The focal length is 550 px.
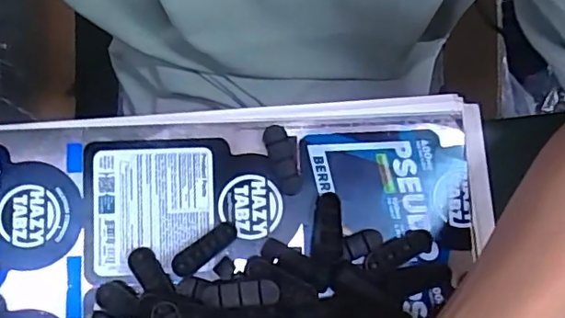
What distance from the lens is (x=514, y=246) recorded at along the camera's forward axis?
0.297 meters

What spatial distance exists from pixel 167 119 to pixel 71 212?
0.089 meters

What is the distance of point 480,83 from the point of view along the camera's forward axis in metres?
0.744

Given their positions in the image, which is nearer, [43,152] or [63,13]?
[43,152]

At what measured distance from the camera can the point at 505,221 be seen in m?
0.328

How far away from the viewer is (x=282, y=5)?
44.3 cm

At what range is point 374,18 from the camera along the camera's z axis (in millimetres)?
452

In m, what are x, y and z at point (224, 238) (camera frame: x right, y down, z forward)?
(-0.039, 0.053, 0.365)

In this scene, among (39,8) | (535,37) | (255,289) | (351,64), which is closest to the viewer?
(255,289)

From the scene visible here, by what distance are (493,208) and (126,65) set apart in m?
0.380

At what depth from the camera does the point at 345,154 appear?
384 mm

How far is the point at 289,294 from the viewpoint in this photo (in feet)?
1.156

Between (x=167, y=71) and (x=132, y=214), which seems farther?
(x=167, y=71)

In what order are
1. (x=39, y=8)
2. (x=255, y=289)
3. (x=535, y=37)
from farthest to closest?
(x=39, y=8) > (x=535, y=37) > (x=255, y=289)

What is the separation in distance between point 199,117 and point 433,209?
174 millimetres

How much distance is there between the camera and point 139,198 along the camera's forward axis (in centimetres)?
37.1

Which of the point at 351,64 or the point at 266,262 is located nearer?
the point at 266,262

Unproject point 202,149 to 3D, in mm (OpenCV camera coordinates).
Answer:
(-54, -7, 378)

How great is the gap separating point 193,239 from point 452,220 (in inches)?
6.98

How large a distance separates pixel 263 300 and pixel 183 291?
0.053 m

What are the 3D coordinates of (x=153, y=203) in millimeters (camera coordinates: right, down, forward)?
(-87, 30, 371)

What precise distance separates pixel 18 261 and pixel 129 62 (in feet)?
0.856

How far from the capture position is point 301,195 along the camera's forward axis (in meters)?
0.377
